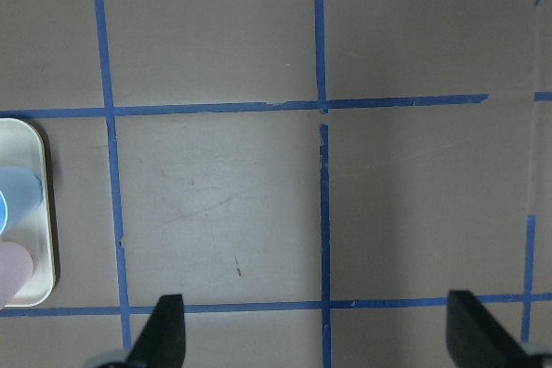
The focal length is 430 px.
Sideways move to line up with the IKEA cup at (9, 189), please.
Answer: left: 288 mm
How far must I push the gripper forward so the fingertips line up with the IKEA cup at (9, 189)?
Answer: 273 mm
